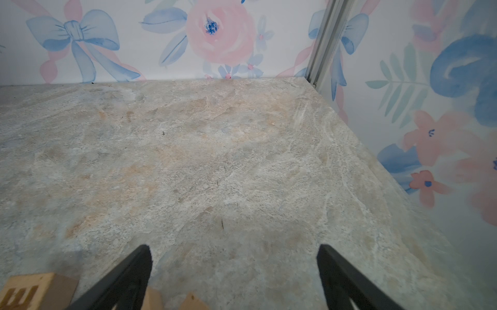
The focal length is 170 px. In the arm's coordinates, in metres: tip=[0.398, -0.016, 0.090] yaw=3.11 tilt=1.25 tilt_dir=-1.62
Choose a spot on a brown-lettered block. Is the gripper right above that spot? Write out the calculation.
Brown-lettered block: pixel (44, 291)
Spot straight below the gripper: (233, 285)
Offset right in the picture ~ -0.131 m
Offset up in the picture ~ -0.010 m
Picture right, in the arm's axes = (cos(yaw), sin(yaw)) = (cos(3.11), sin(3.11)) = (-1.000, 0.032)
Picture up, in the arm's axes = (-sin(yaw), cos(yaw)) = (-0.032, -1.000)
Move = offset right * picture right + offset up * picture up = -0.131 * (-1.000, 0.032) + (-0.010) * (-0.032, -1.000) = (0.131, 0.006) m
Target = tip + move = (0.398, -0.016) + (0.131, 0.006) = (0.529, -0.010) m
Distance to move = sqrt(0.131**2 + 0.006**2) = 0.131 m
Lined up (within 0.02 m)? 0.131 >= 0.02, so no
